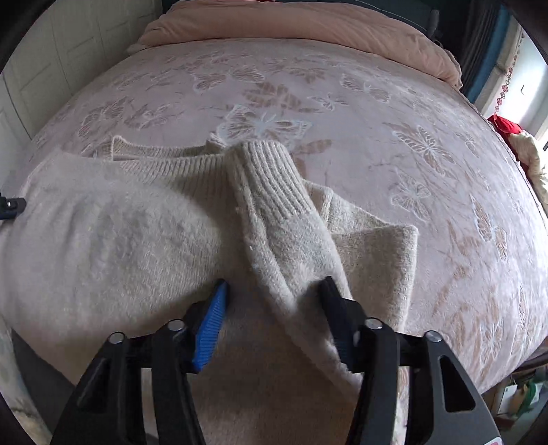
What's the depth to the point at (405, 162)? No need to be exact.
24 centimeters
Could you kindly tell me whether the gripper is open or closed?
Open.
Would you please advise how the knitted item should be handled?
Gently, without snagging or stretching it.
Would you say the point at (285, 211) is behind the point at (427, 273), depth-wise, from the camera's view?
no
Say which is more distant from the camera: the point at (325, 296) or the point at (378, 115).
the point at (378, 115)
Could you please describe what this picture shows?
A beige knitted garment lies partly folded on a bed with a pale, butterfly-patterned cover, with black gripper parts in the foreground.
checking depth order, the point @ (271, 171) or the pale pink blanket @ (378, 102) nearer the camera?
the point @ (271, 171)
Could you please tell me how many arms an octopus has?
An octopus has eight arms.
